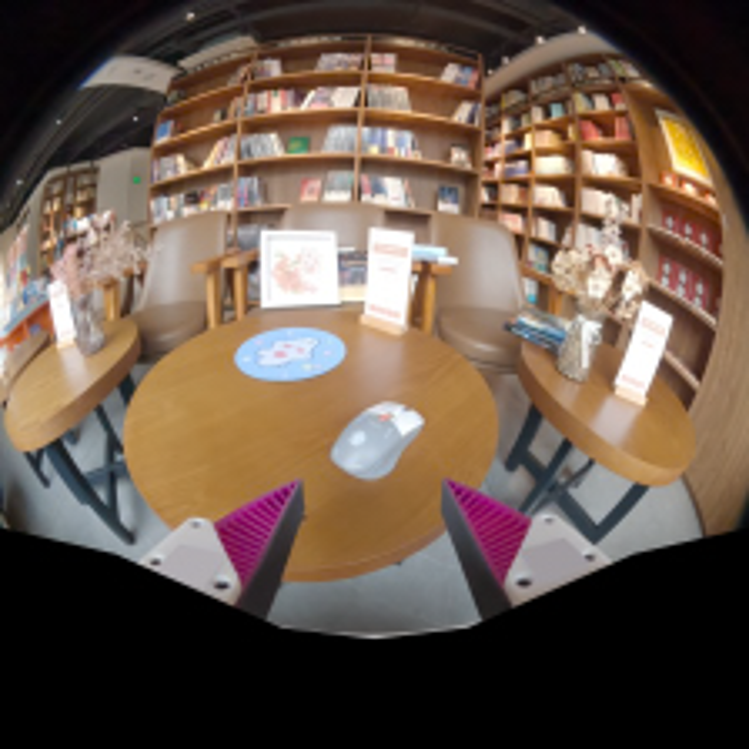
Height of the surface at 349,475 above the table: 0.0 cm
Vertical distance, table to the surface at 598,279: 22.1 cm
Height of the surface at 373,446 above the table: 3.1 cm
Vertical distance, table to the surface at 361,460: 2.1 cm
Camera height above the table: 25.0 cm
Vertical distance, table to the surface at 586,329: 11.4 cm
